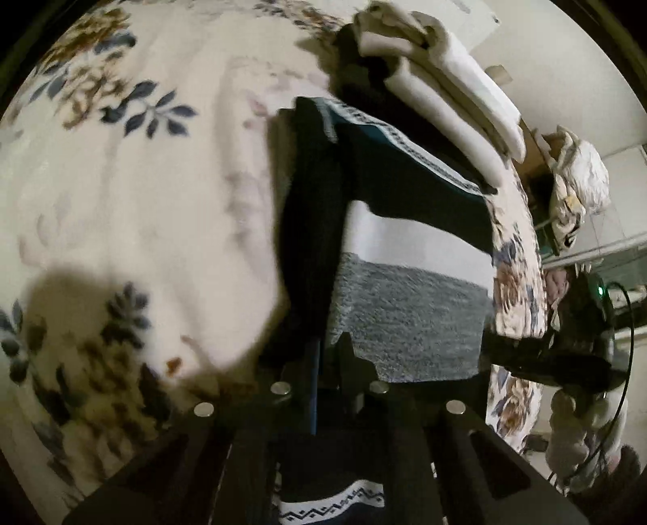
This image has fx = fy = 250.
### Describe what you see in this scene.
A dark gripper reaches over a surface covered with a cream floral fabric, where a garment with black, white and grey bands lies folded. A stack of folded light and dark cloth sits near the top. On the right, another dark device with a small green light and a cable can be seen, with assorted items behind it.

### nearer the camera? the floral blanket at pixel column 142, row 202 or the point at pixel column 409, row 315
floral blanket

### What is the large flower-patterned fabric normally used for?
Covering a bed

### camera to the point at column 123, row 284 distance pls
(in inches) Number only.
3.7

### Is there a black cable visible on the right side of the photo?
Yes, there is.

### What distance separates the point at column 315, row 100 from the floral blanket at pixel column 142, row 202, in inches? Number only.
5.5

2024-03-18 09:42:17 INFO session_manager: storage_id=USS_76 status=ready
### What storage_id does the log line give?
USS_76

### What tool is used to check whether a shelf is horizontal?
A spirit level

